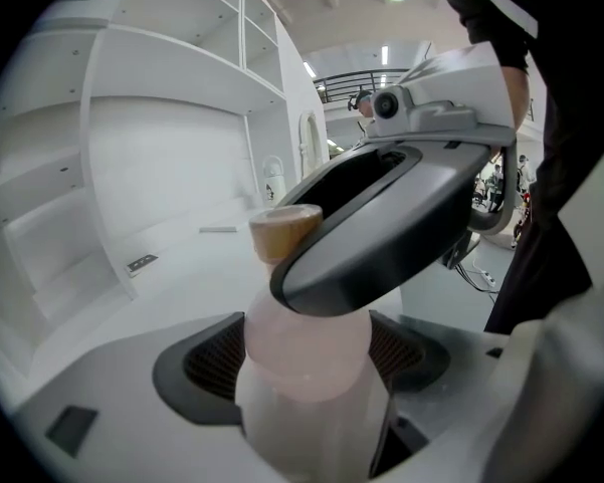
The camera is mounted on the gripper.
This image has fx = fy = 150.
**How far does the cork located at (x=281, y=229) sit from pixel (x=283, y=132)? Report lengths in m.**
0.764 m

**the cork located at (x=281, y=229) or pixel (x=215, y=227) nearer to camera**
the cork located at (x=281, y=229)

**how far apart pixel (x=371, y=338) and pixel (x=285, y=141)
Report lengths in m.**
0.789 m

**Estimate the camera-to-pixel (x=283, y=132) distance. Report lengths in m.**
0.630 m

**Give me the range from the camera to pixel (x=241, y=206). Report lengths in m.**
0.707 m

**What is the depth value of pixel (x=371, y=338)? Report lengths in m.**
0.091 m

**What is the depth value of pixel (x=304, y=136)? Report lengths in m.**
1.275 m

